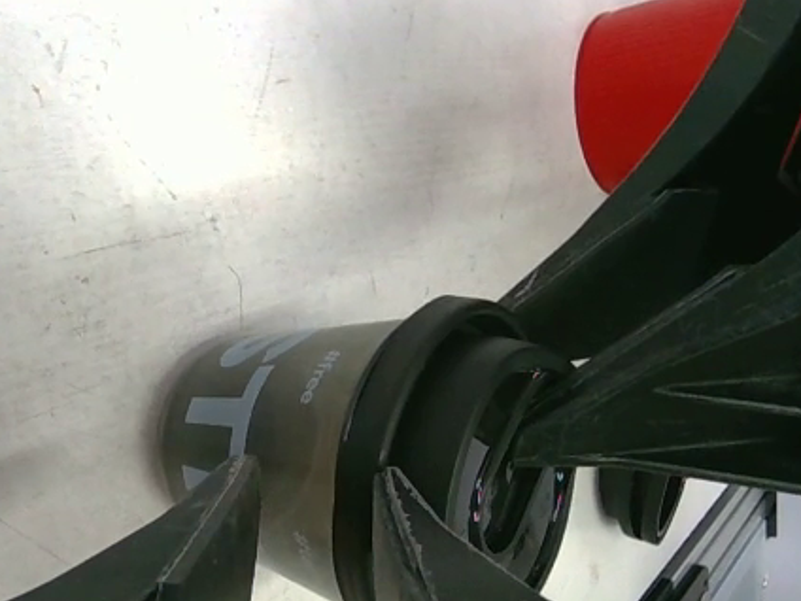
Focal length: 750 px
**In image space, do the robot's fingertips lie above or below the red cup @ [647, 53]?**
Below

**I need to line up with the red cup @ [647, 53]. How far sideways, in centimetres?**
16.1cm to the right

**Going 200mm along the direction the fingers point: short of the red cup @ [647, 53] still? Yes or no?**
Yes

